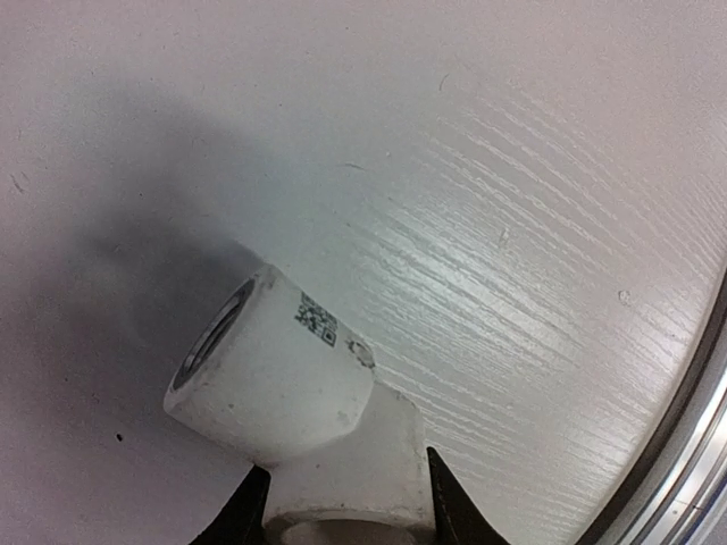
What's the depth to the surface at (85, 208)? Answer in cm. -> About 9.2 cm.
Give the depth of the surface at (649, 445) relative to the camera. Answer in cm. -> About 11.8 cm.
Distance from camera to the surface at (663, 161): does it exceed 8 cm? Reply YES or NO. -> YES.
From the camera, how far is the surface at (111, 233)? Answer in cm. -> I'd estimate 9.3 cm.
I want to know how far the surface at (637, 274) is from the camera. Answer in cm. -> Looks like 11.0 cm.
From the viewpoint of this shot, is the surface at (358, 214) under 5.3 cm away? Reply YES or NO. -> NO.
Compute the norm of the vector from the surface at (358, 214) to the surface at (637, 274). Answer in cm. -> Straight line: 9.9 cm.
